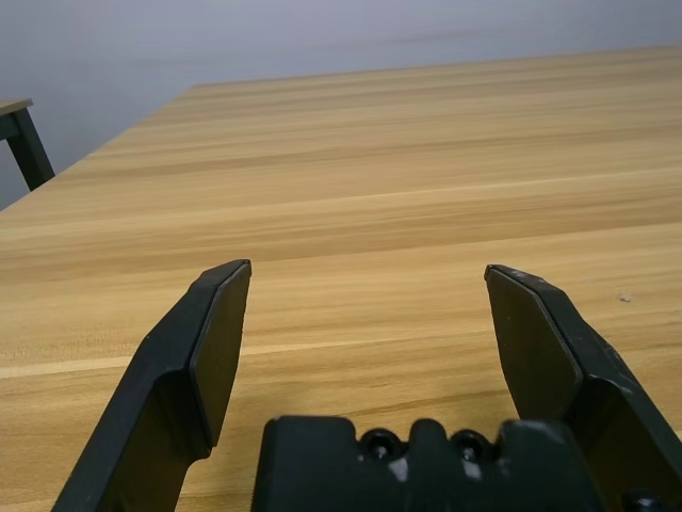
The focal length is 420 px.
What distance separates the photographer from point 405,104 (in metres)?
0.622

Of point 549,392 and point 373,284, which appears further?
point 373,284

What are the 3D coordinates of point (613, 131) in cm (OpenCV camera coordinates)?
(28.6, -13.5, 43.4)

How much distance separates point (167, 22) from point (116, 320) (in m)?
0.977

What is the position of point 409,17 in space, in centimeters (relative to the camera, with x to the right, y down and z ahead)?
(14.5, -51.4, 87.7)

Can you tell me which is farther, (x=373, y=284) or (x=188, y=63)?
(x=188, y=63)

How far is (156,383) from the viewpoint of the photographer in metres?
0.073

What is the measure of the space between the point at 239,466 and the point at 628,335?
0.530 feet

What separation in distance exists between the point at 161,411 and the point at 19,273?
237mm

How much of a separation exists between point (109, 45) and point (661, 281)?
1.180 m

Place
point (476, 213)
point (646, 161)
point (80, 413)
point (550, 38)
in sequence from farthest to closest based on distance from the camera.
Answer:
point (550, 38), point (646, 161), point (476, 213), point (80, 413)

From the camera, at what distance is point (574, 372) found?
0.257ft

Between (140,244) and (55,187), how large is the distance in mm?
193

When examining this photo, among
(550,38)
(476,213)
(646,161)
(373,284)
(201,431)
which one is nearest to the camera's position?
(201,431)

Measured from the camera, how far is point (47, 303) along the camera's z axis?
21.8 centimetres

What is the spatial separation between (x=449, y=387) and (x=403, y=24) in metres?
0.918

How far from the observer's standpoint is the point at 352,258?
0.240 m

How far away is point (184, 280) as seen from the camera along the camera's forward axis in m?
0.231

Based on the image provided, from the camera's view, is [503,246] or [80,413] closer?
[80,413]

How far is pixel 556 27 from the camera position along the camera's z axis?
870 millimetres

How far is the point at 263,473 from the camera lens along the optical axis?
0.057 metres

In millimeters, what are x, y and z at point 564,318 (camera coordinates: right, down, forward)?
(48, 13, 90)

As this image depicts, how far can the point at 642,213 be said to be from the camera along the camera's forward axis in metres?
0.269
